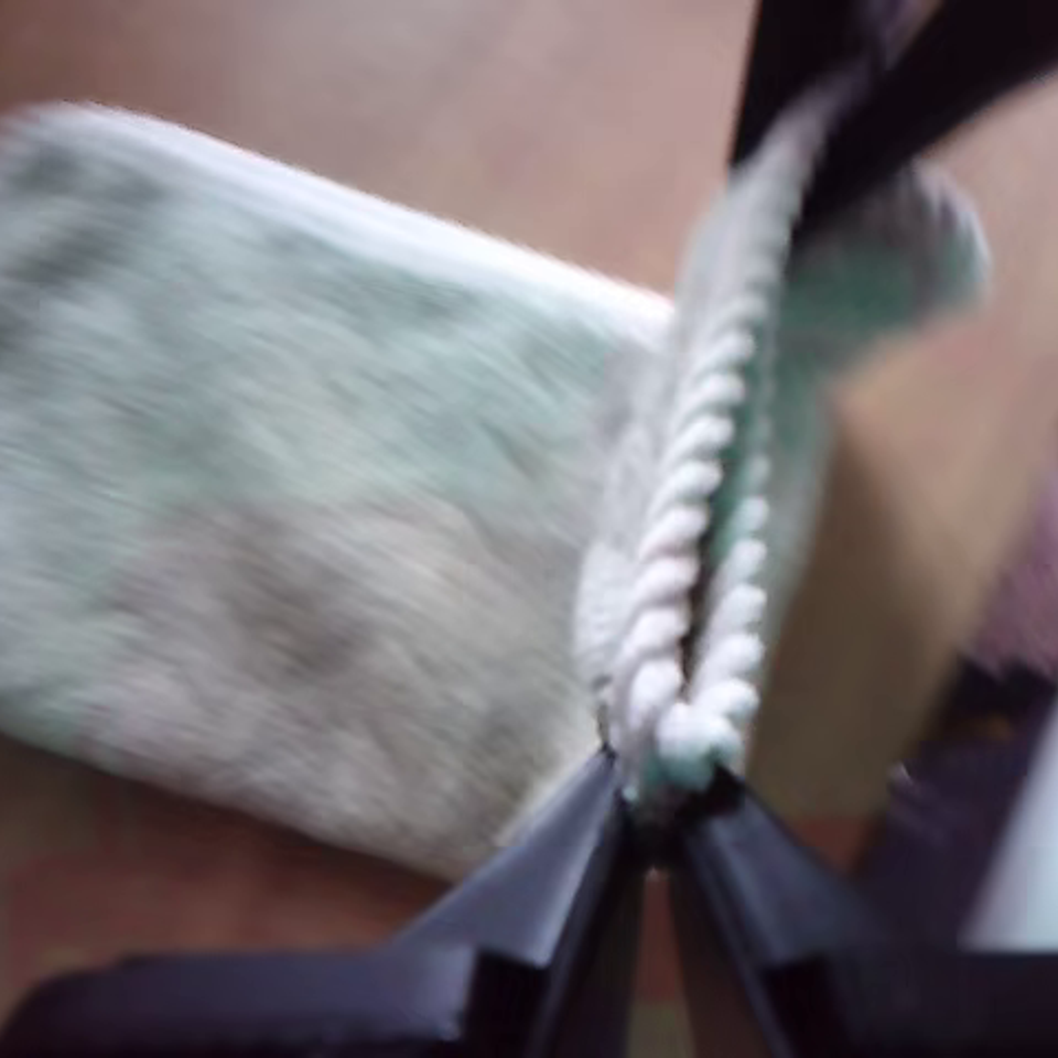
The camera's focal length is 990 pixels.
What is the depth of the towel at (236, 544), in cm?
21.5
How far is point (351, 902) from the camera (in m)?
0.20
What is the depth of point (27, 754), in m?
0.20
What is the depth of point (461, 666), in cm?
20.0
